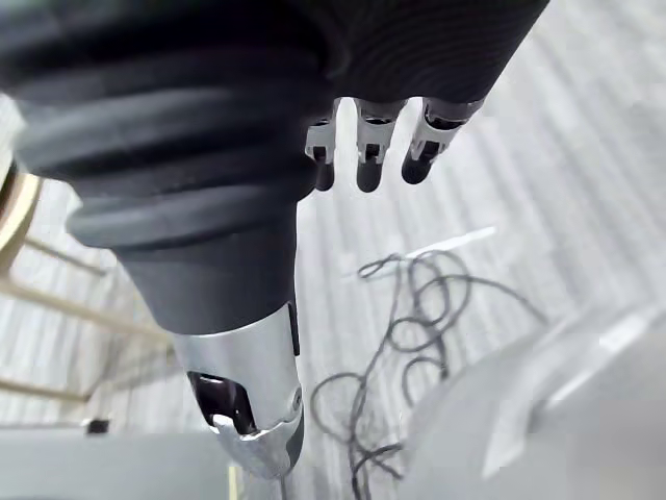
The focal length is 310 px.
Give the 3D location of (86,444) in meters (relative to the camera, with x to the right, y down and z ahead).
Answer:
(-0.249, 0.192, 0.329)

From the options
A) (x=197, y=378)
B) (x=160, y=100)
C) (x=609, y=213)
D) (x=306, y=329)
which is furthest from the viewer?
(x=306, y=329)

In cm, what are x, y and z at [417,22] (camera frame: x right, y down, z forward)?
(1.9, -4.8, 6.2)

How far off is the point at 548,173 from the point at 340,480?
65.8cm

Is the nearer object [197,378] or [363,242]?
[197,378]

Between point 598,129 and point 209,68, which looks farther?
point 598,129

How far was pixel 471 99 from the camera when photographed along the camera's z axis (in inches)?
3.67

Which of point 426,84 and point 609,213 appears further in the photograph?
point 609,213

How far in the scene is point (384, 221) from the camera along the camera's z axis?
2.308 ft

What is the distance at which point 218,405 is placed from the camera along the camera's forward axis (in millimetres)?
72

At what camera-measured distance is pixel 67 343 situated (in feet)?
3.54

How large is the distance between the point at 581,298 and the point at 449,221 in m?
0.25

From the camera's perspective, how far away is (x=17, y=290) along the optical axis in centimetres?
54.3

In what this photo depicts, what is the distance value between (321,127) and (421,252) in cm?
53.5

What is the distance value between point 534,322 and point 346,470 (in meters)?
0.39

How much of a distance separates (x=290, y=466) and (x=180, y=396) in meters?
0.79

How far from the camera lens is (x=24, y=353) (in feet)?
3.90

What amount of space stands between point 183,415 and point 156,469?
38.7 centimetres

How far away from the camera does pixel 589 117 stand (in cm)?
57.7

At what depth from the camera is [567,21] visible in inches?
26.60

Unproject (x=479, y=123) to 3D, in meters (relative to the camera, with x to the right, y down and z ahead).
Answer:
(0.340, -0.303, 0.688)

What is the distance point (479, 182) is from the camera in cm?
63.5

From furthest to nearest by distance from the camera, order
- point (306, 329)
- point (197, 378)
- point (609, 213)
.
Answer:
point (306, 329) → point (609, 213) → point (197, 378)
